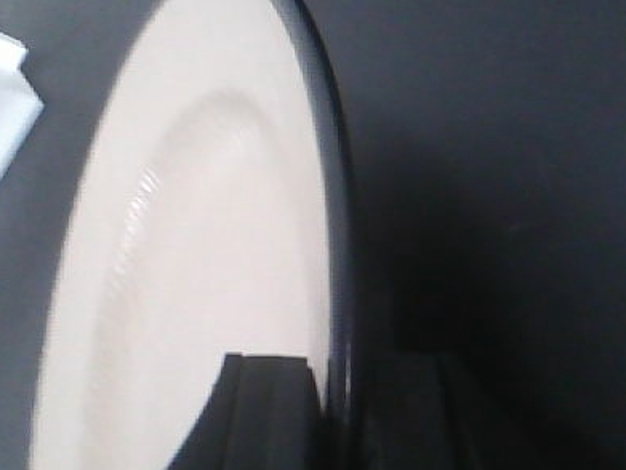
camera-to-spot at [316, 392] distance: 0.101 m.
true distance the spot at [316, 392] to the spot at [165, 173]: 0.132 m.
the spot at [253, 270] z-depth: 0.174 m.
